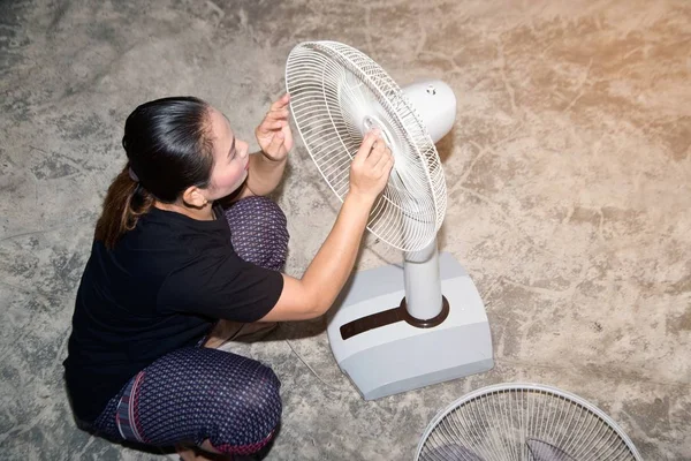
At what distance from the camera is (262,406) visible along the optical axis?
1.38 meters

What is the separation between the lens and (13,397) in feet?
6.02

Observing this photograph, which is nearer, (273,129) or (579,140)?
(273,129)

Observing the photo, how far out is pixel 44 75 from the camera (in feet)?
8.30

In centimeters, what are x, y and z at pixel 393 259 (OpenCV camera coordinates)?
(14, 9, 201)

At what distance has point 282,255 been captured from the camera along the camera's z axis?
5.44 feet

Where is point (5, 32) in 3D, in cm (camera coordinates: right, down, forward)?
(-132, -77, 265)

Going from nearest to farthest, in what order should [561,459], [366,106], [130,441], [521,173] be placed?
[366,106], [561,459], [130,441], [521,173]

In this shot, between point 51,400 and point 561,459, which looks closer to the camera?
point 561,459

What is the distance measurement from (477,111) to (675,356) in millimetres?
970

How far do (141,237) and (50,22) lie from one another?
5.98 feet

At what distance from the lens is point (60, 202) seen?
2.21 metres

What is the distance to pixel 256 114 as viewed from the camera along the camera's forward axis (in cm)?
238

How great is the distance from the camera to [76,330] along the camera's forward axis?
1437mm

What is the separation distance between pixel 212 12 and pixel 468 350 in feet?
5.66

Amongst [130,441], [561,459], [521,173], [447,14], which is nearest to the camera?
[561,459]

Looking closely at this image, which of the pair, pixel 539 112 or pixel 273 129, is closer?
pixel 273 129

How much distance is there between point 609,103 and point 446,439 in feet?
4.15

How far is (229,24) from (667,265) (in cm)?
177

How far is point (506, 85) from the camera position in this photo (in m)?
2.30

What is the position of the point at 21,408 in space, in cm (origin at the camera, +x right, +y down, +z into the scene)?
(-86, 47, 181)

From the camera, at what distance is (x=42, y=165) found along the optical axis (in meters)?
2.30

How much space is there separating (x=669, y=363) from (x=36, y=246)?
1844 mm
